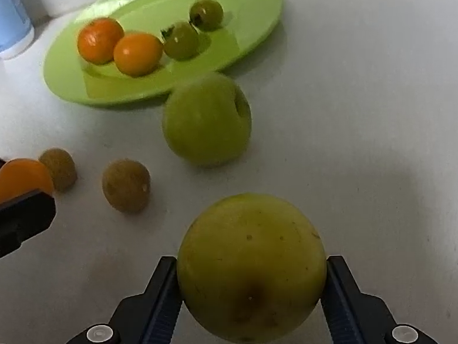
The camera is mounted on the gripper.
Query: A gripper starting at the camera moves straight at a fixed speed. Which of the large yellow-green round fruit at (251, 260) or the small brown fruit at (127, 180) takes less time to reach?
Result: the large yellow-green round fruit
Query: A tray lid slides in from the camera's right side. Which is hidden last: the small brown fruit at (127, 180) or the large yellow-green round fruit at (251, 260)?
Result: the small brown fruit
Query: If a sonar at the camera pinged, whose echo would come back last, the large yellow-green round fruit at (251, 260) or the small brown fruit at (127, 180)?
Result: the small brown fruit
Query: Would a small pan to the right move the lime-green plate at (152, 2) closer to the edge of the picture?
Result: yes
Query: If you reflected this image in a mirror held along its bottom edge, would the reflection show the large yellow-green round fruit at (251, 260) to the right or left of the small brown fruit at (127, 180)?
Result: right
